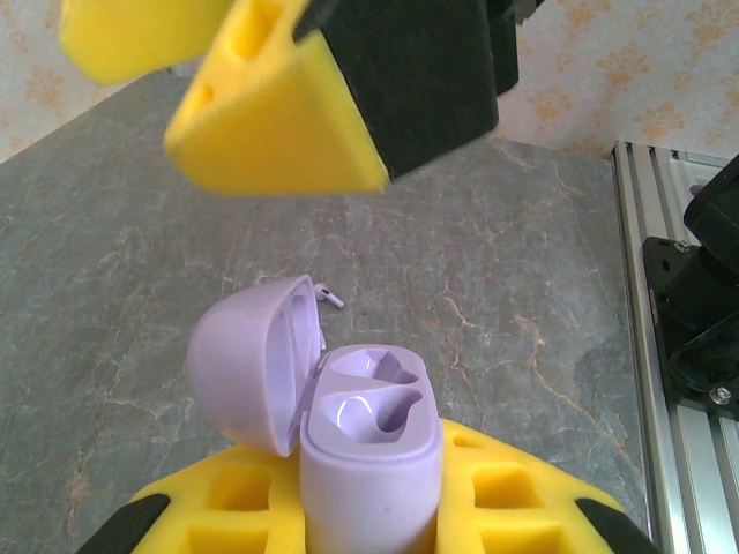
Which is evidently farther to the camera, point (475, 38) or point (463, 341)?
point (463, 341)

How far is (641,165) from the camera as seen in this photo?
0.587 meters

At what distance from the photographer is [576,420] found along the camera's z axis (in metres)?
0.338

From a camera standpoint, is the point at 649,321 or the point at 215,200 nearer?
the point at 649,321

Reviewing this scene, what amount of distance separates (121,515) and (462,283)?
0.394 metres

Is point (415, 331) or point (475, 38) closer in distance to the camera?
point (475, 38)

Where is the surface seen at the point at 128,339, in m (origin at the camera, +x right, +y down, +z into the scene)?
(-0.193, 0.051, 0.370)

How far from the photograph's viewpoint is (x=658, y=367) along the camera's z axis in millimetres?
374

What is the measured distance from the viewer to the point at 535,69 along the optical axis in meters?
0.598

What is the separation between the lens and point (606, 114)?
2.002 ft

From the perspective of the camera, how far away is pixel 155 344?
36.8 cm

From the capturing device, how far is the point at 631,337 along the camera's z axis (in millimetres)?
394

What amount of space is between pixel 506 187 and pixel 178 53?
46.1cm

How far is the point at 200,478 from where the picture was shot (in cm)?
6.6

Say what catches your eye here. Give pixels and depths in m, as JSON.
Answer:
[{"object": "lavender charging case", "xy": [370, 461], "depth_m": 0.055}]

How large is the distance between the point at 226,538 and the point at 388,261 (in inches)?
15.58

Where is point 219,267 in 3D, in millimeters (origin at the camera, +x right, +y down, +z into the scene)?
(-137, -10, 432)

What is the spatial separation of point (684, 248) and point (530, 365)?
9.34 inches
